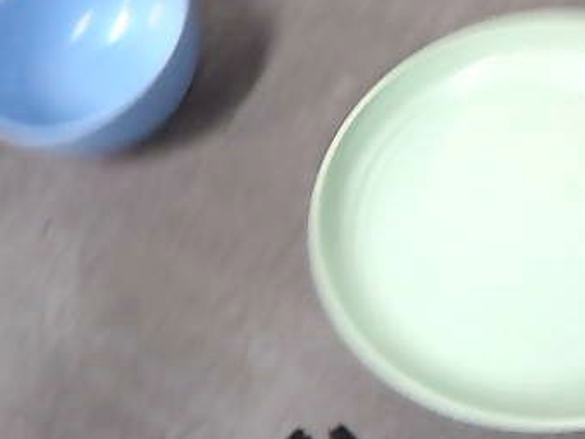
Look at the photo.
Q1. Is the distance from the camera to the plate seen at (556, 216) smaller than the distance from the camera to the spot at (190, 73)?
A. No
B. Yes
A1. B

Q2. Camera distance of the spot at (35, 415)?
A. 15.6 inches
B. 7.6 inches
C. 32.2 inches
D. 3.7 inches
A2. A

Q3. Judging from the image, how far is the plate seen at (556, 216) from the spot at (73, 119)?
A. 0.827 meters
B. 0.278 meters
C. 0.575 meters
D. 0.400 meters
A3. B

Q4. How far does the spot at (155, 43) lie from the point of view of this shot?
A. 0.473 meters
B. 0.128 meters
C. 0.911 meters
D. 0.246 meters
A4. A

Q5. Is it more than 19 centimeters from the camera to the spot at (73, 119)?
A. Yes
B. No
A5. A

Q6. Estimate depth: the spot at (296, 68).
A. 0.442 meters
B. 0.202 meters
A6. A

